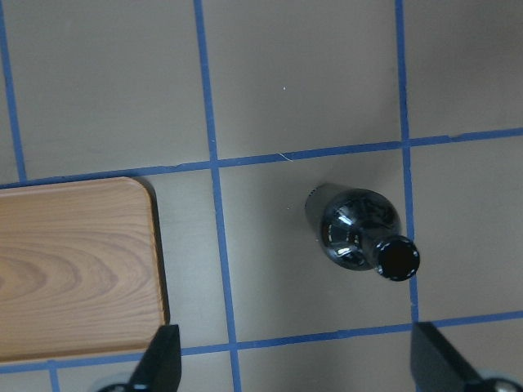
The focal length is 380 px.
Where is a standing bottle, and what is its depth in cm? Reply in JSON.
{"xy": [359, 229], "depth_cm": 30.5}
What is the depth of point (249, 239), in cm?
48.6
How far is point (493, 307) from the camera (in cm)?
49.7
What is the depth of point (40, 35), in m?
0.46
